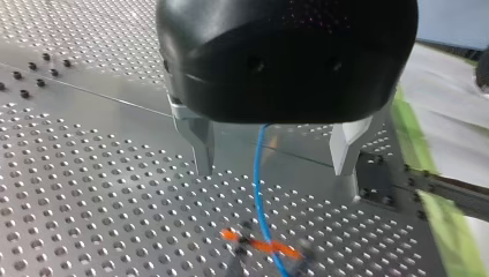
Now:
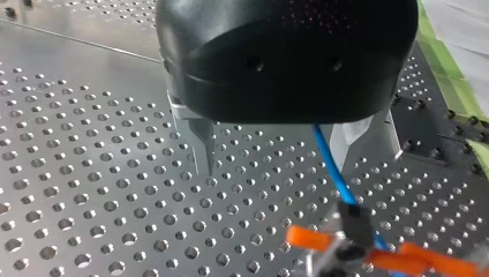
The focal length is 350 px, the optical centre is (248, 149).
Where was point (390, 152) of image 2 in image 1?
[349, 197]
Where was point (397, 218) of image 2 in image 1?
[348, 250]
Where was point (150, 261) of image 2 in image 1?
[154, 270]
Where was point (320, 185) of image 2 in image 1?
[289, 220]
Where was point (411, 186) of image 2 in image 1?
[364, 225]
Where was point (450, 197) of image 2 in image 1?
[396, 237]
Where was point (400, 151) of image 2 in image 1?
[357, 197]
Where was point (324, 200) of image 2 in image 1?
[290, 232]
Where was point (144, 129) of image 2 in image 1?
[154, 170]
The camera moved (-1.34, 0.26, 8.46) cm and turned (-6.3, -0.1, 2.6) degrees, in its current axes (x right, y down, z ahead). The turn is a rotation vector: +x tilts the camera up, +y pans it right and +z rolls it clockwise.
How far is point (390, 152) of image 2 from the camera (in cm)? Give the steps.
Same point in image 1: (349, 197)
Lens distortion: small
With the camera's turn undone = (349, 197) rotated by (6.3, 0.1, -2.6) degrees = (350, 154)
Shift in x = 350 - 390 = -40 px
Pixels from centre = 350 - 248 = 102 px
Depth = (focal length × move right - pixels from centre × move ahead) / shift = (350 × (-1.34) - 102 × 8.46) / (-40) = (-469 - 862.92) / (-40) = -1331.92 / (-40) = 33.3 cm
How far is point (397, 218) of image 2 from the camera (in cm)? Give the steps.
Same point in image 1: (348, 250)
Lens distortion: small
With the camera's turn undone = (348, 250) rotated by (6.3, 0.1, -2.6) degrees = (350, 205)
Shift in x = 350 - 397 = -47 px
Pixels from centre = 350 - 248 = 102 px
Depth = (focal length × move right - pixels from centre × move ahead) / shift = (350 × (-1.34) - 102 × 8.46) / (-47) = (-469 - 862.92) / (-47) = -1331.92 / (-47) = 28.3 cm
